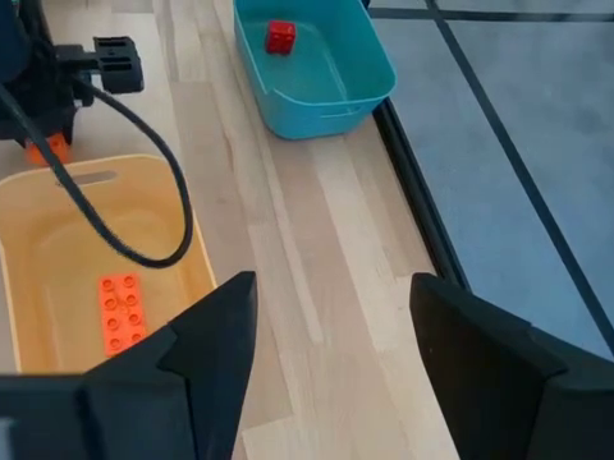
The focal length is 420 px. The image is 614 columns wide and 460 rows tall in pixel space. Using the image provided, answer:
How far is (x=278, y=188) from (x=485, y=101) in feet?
6.05

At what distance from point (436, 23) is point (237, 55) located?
6.377 ft

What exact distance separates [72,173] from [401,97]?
1.68 meters

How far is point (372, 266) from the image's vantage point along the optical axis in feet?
1.46

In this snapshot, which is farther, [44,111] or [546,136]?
[546,136]

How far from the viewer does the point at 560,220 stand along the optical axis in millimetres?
1809

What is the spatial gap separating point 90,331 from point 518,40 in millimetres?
2598

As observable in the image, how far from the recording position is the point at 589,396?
0.05m

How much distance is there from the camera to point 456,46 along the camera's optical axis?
6.777ft

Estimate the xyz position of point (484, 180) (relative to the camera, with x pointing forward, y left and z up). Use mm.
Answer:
(1762, -754, 210)

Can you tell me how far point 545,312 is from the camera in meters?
1.59

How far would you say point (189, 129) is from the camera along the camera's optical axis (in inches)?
17.67

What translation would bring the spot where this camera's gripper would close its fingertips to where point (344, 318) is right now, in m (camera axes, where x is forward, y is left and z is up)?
(0.302, -0.029, -0.070)

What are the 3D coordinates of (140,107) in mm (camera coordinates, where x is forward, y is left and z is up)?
(442, 182, 133)

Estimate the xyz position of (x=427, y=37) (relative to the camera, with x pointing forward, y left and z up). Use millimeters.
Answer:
(2027, -596, 952)

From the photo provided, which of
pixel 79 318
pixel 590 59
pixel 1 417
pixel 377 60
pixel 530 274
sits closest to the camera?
pixel 1 417

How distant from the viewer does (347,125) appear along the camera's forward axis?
18.63 inches

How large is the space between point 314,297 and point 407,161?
0.21 m

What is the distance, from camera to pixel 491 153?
1.84 meters

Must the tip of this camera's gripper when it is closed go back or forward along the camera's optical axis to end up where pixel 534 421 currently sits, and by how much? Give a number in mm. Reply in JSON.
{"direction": "back", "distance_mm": 48}

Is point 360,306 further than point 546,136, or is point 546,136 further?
point 546,136

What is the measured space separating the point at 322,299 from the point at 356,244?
0.07m

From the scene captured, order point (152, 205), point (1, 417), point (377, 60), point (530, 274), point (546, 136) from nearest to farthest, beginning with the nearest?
point (1, 417) → point (152, 205) → point (377, 60) → point (530, 274) → point (546, 136)

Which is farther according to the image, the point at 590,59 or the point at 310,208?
the point at 590,59

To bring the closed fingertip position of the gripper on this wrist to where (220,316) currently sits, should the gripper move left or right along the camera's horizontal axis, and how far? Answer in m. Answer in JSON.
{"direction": "left", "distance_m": 0.025}

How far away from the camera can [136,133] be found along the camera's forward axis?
1.405 feet

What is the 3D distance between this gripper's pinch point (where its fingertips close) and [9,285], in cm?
28.4
